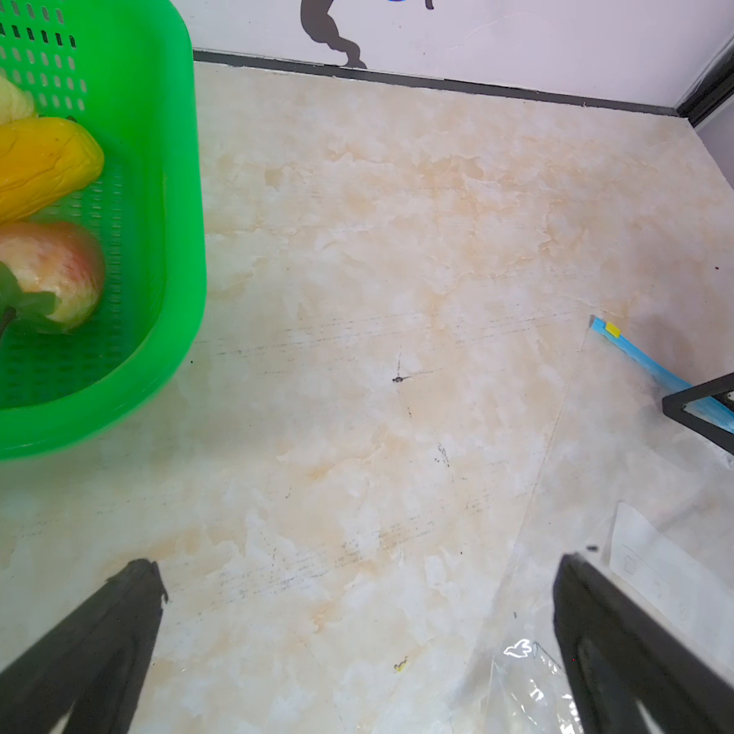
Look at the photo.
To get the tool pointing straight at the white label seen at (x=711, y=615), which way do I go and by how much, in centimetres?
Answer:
Right 26.7 centimetres and down 21.3 centimetres
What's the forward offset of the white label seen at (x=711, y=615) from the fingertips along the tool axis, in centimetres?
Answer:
12.3 centimetres
